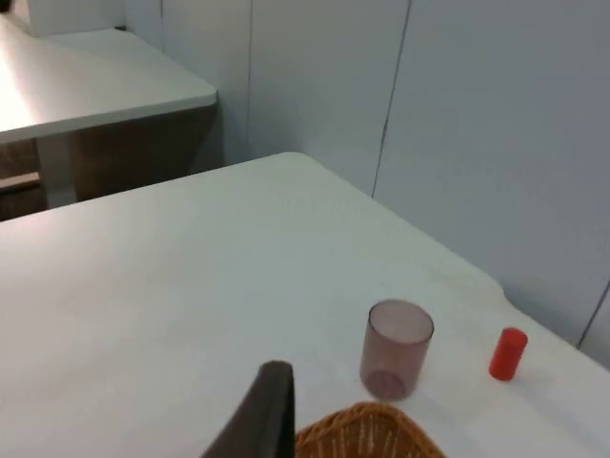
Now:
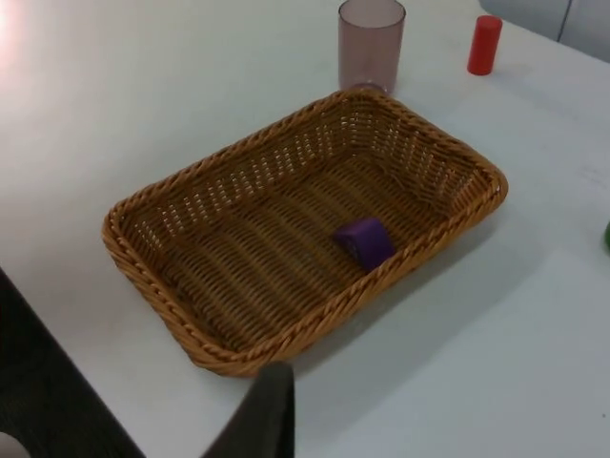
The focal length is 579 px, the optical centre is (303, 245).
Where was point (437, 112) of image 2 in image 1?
[456, 420]
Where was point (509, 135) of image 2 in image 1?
out of view
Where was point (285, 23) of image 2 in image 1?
[315, 283]
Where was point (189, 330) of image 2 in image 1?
out of view
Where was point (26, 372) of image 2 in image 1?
out of view
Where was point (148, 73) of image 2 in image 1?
[174, 323]
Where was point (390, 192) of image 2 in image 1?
out of view
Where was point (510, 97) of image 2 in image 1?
[531, 415]
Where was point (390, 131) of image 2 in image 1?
[408, 456]
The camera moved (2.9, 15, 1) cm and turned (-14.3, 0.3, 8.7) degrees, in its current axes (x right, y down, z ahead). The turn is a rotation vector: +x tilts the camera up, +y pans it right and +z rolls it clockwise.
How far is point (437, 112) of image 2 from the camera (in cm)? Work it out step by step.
In image 1: (456, 420)
Lens distortion: small
Corrected for the turn = (456, 420) rotated by (14.3, -0.3, -8.7) degrees = (460, 247)
Parallax in y = 247 - 112 = 135 px
Pixels from centre = 247 - 245 = 2 px
Depth = (focal length * move down - pixels from centre * move ahead) / parallax = (579 * 15 - 2 * 1) / 135 = (8685 - 2) / 135 = 8683 / 135 = 64.3 cm
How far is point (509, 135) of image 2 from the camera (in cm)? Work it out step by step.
In image 1: out of view, so can't triangulate
Estimated depth ≈ 61.6 cm
